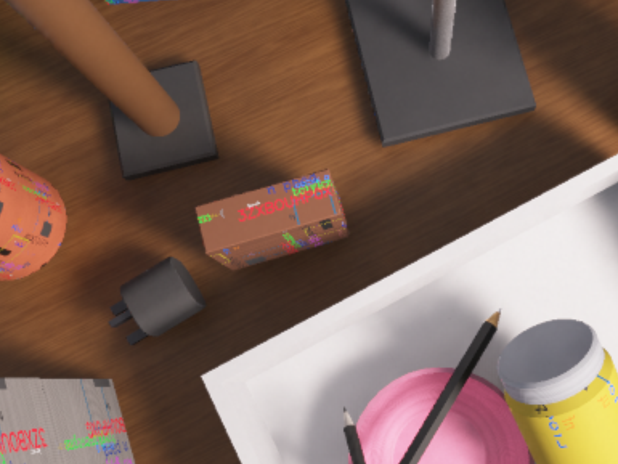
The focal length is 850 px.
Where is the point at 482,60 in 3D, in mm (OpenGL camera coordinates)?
(119, 118, -570)

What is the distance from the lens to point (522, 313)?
55.0 cm

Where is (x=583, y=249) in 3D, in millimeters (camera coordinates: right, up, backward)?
(183, -12, -552)

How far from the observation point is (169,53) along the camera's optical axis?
612 millimetres

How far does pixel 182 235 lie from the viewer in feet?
1.93

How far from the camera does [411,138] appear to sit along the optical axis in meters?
0.57

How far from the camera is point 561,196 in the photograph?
489 mm

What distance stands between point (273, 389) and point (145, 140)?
18.6cm

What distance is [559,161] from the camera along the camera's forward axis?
0.57 metres

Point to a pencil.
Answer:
(437, 415)

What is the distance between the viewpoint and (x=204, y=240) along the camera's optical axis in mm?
503

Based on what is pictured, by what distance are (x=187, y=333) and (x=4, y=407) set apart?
168 mm

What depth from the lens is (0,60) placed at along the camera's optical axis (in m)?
0.62
